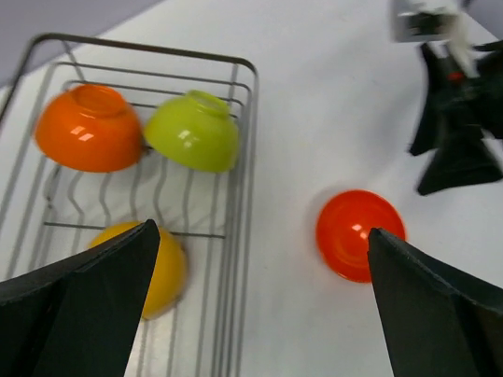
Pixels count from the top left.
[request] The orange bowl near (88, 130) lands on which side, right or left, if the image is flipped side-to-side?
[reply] right
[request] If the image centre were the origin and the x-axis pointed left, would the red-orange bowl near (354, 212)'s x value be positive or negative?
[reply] negative
